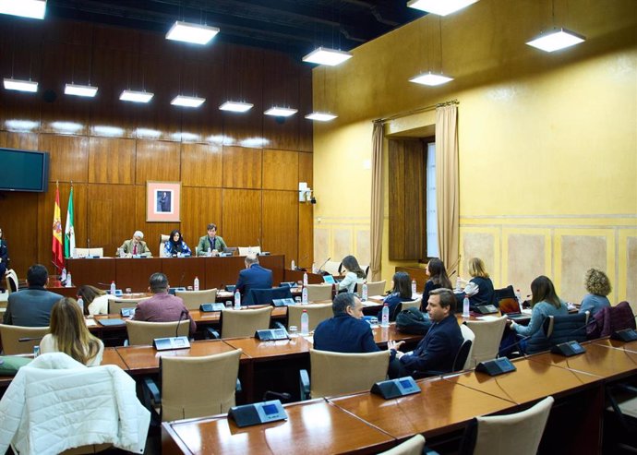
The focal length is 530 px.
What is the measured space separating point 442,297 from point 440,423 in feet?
4.39

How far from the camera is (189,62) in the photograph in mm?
11766

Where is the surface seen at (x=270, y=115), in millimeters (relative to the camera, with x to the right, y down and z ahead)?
(-1157, -2666, 12672)

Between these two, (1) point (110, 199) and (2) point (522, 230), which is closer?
(2) point (522, 230)

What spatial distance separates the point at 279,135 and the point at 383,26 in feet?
11.3

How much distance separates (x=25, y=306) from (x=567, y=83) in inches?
277

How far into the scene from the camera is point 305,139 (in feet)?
43.1

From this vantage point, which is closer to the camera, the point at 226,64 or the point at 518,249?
the point at 518,249

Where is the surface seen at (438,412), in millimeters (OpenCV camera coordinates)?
(546, 843, 2426)

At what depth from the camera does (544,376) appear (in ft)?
9.92

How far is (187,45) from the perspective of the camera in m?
11.7

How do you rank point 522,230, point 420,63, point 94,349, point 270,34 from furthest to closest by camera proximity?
1. point 270,34
2. point 420,63
3. point 522,230
4. point 94,349

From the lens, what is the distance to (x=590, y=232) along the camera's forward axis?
6926 millimetres

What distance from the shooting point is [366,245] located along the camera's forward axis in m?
11.1

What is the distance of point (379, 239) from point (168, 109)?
17.7 feet

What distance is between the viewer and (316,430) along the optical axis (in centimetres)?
221

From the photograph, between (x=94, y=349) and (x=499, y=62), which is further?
(x=499, y=62)

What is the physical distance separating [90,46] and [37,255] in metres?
4.32

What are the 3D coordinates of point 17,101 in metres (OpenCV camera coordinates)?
(-5.79, -2.43, 10.20)

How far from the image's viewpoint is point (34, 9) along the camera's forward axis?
20.9 feet

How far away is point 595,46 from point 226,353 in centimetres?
642

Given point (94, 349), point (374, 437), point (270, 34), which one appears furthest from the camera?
point (270, 34)

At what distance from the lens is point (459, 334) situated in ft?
11.6
